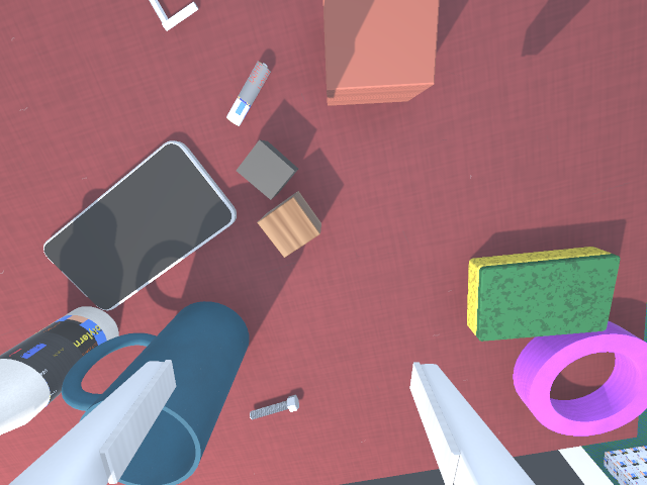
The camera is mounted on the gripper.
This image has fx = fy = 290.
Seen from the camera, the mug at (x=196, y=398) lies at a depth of 0.179 m.
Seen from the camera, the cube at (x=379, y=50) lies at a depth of 0.151 m.
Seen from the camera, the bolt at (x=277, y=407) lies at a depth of 0.287 m.
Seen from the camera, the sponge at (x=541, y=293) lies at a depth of 0.226 m.
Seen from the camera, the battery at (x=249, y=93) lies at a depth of 0.202 m.
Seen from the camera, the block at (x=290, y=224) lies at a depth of 0.206 m.
